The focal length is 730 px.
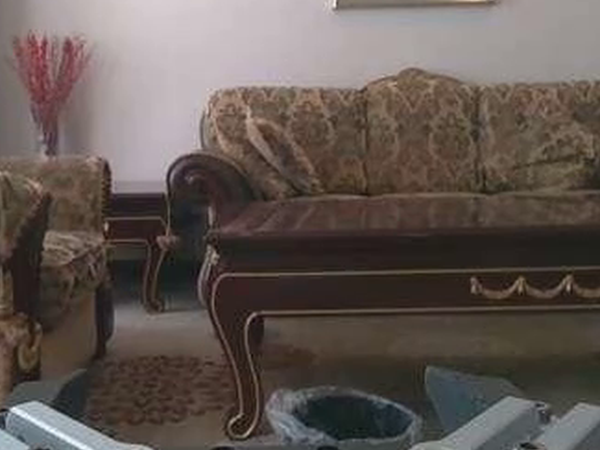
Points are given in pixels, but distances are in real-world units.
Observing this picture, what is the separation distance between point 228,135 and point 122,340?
956mm

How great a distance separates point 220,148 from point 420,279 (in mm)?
1488

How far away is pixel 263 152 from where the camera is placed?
9.676 ft

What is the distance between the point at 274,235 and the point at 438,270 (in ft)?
1.28

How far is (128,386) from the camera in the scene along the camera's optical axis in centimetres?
210.8

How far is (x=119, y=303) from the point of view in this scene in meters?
3.12

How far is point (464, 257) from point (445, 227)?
88 mm

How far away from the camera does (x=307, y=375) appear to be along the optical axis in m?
2.21

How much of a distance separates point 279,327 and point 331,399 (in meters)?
1.43

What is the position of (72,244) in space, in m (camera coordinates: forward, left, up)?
(1.916, 0.615, -0.053)

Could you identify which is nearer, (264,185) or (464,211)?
(464,211)

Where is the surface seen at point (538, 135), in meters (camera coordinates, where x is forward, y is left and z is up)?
(3.355, -1.049, 0.400)

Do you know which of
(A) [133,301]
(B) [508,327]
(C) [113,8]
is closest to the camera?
(B) [508,327]

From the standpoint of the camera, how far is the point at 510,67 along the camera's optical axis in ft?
12.36

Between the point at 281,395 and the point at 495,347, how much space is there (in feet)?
4.81

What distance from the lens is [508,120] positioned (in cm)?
345.5

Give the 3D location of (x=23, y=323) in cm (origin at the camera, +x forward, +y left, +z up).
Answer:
(137.0, 54.0, -19.3)

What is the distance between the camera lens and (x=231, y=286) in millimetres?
1705

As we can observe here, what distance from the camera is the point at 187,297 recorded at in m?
3.23

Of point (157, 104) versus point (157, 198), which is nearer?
point (157, 198)

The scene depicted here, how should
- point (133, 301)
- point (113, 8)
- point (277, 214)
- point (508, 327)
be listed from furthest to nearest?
point (113, 8)
point (133, 301)
point (508, 327)
point (277, 214)

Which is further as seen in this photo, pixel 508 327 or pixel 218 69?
pixel 218 69

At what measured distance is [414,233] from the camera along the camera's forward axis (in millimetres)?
1693
